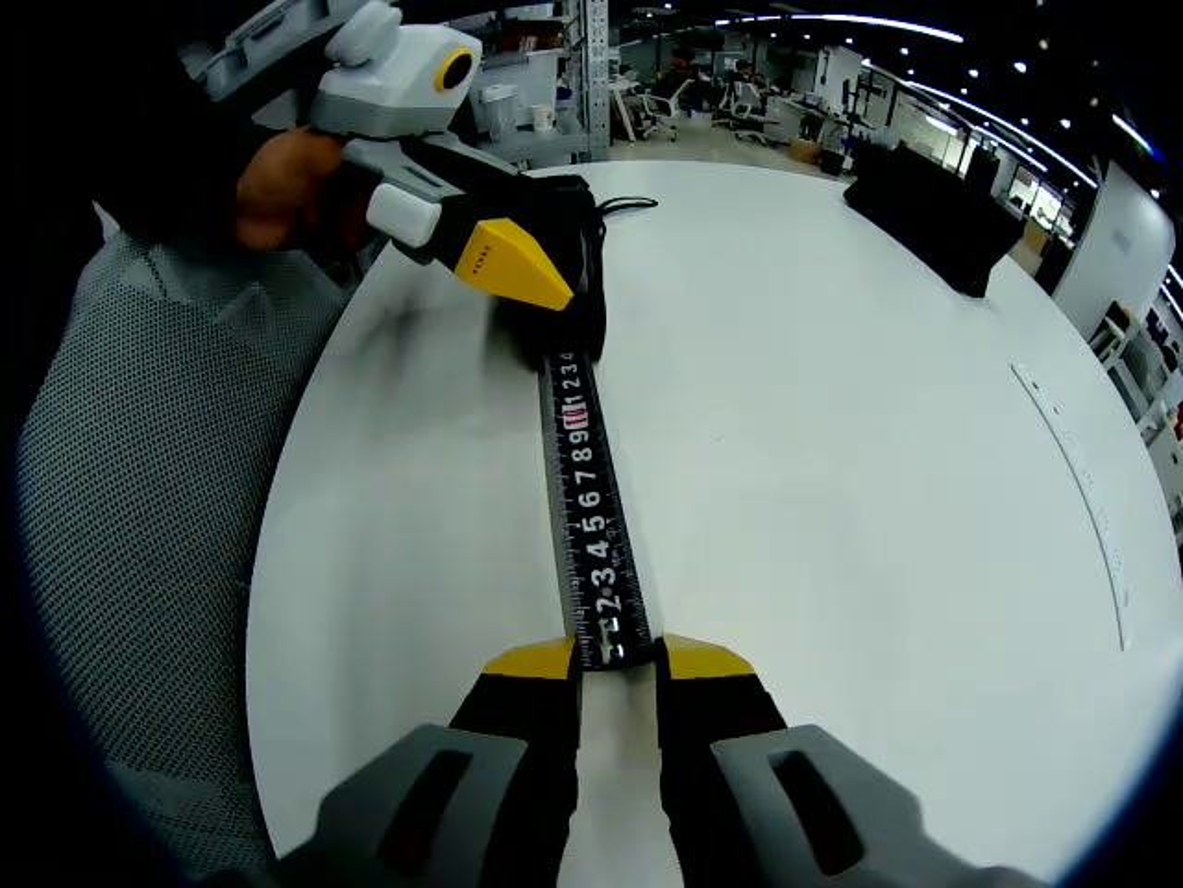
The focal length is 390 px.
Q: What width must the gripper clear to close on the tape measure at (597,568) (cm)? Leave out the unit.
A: 2.5
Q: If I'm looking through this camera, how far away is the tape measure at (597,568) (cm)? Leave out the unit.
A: 12.7
